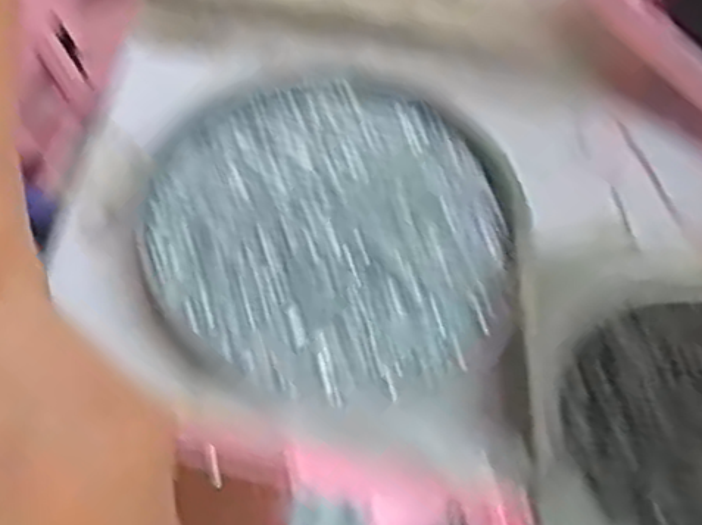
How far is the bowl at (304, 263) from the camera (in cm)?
34.5
